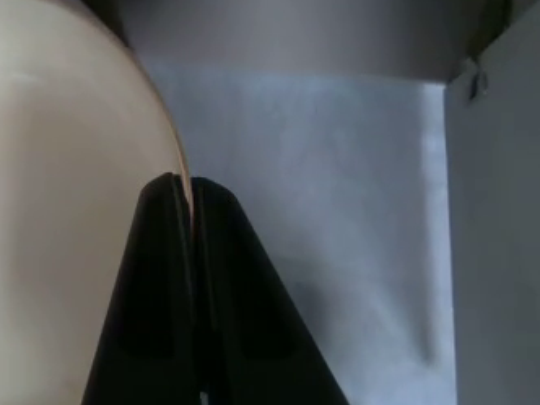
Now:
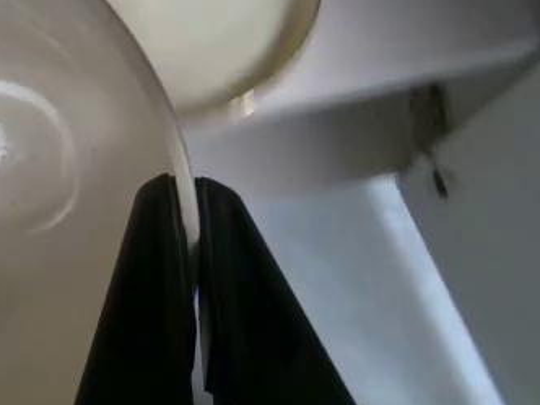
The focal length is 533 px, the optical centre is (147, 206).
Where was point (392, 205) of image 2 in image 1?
[435, 124]
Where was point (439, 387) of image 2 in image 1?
[410, 280]
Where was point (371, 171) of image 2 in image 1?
[424, 73]
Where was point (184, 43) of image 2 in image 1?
out of view
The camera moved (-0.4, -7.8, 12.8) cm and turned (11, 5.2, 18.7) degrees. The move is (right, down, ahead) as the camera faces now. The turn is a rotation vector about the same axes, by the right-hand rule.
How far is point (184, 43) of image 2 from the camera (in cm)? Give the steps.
Same point in image 1: out of view, so can't triangulate
Estimated depth ≈ 25.9 cm
